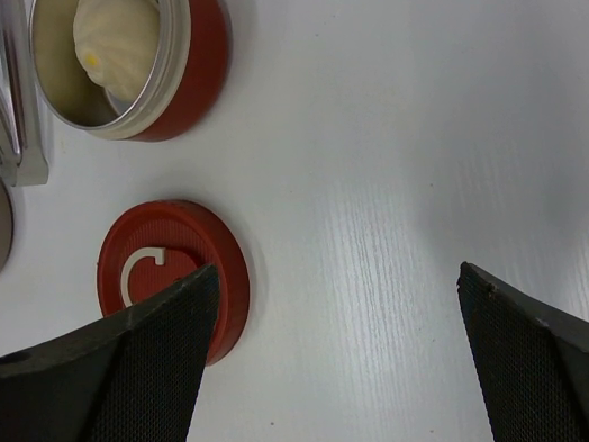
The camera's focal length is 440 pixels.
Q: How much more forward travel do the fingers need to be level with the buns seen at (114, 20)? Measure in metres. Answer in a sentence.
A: The fingertips would draw level with the buns seen at (114, 20) after a forward move of 0.134 metres.
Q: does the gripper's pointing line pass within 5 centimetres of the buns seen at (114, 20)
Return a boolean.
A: false
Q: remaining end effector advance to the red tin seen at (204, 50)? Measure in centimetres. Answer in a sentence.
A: The approach-axis offset between the TCP and the red tin seen at (204, 50) is 14.9 centimetres.
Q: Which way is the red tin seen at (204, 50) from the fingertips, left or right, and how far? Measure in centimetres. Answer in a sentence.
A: Measured sideways from the fingers, the position of the red tin seen at (204, 50) is 7.5 centimetres to the left.
